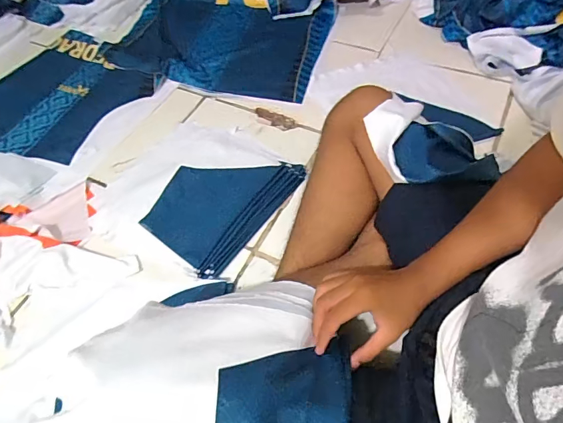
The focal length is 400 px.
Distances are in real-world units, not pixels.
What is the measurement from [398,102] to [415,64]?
1.382ft

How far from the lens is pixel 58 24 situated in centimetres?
116.0

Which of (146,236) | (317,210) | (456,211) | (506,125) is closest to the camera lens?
(456,211)

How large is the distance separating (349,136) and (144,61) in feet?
2.06

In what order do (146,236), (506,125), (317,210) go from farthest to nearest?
(506,125)
(146,236)
(317,210)

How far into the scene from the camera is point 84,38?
3.385 ft

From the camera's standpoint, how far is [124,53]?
100.0 cm

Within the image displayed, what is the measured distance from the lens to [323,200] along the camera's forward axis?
0.57 meters

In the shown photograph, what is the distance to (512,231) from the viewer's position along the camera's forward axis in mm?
414

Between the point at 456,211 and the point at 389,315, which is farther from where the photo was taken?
the point at 456,211

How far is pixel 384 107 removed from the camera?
57.3cm

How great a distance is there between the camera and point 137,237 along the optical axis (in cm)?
69.9

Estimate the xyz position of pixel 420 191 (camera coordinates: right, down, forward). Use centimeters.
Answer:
(18.6, -2.7, 53.1)

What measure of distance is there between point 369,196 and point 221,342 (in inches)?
11.37

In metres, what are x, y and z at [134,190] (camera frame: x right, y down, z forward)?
(-0.287, -0.041, 0.769)

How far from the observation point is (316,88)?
0.91 meters

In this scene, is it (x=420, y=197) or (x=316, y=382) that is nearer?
(x=316, y=382)

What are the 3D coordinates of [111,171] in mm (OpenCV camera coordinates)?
(-347, -82, 808)

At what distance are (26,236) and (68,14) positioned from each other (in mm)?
804

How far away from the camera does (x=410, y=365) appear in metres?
0.42

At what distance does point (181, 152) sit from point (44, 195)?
10.90 inches

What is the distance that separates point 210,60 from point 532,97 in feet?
2.37
